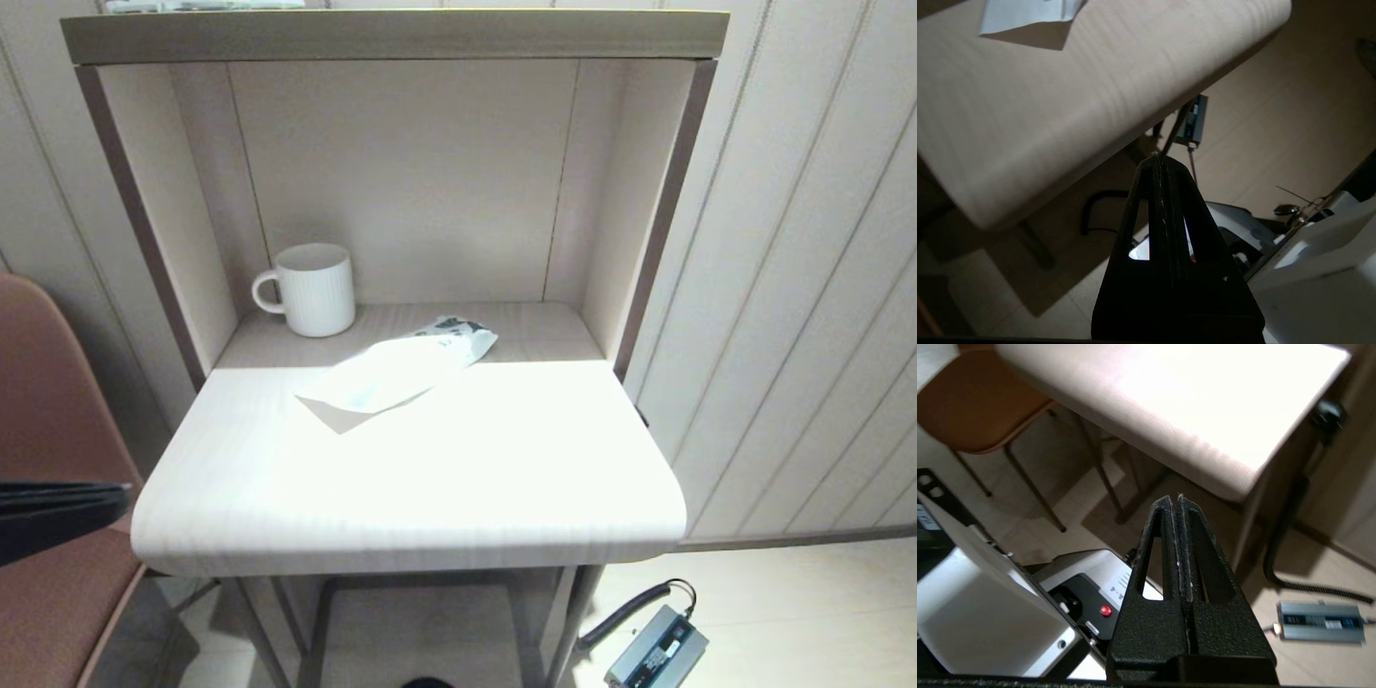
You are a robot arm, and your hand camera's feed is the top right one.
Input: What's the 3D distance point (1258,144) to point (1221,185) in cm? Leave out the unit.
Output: 24.4
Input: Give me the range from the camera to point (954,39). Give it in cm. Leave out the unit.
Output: 29.8
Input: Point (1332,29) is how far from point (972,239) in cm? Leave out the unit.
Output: 179.8
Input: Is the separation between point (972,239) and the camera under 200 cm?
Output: yes
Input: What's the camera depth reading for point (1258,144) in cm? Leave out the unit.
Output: 123.3
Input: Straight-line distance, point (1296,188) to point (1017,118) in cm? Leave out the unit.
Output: 115.0
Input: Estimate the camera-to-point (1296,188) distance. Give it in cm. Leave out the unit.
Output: 119.6
